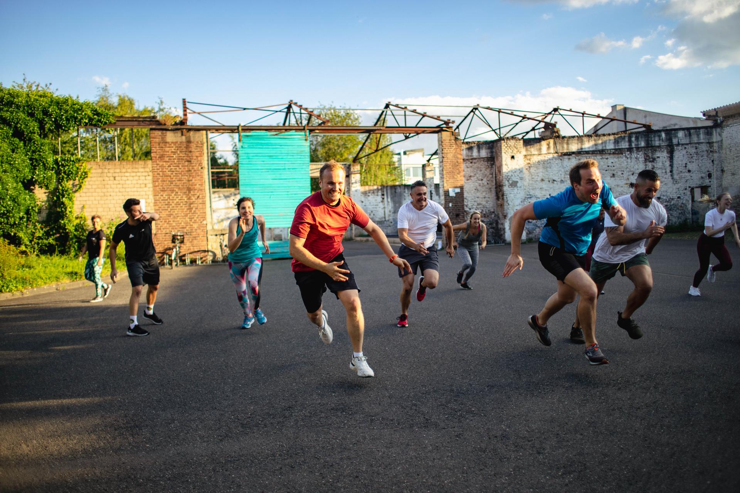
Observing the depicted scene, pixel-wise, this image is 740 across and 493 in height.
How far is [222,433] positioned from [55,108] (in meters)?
17.7

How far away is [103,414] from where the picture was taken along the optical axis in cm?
421

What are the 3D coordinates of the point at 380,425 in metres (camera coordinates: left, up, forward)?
(-0.07, -1.31, 3.68)

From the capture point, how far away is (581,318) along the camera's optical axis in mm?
4836

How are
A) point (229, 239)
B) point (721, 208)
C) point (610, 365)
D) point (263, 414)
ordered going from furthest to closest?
point (721, 208), point (229, 239), point (610, 365), point (263, 414)

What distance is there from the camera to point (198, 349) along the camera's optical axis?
6.30 m

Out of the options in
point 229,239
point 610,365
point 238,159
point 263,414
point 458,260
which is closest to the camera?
point 263,414

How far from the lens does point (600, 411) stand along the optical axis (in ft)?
12.3

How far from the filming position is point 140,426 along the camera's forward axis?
3.90 metres

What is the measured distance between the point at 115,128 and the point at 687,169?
2628 centimetres

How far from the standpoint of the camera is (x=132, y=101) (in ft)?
119

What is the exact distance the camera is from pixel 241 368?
5379 millimetres

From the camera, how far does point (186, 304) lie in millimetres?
9844

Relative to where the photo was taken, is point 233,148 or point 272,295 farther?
point 233,148

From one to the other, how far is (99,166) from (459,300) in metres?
15.1

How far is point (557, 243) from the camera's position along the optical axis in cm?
510

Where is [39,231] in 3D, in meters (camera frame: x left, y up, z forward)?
(11.14, 0.51, 16.98)

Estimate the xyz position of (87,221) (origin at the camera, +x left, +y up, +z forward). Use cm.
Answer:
(1000, 89, 1780)

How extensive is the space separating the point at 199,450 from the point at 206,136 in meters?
17.4

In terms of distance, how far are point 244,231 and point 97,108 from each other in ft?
45.4

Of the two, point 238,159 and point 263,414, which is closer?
point 263,414

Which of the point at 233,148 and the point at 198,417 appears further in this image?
the point at 233,148

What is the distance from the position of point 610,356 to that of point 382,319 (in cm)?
335
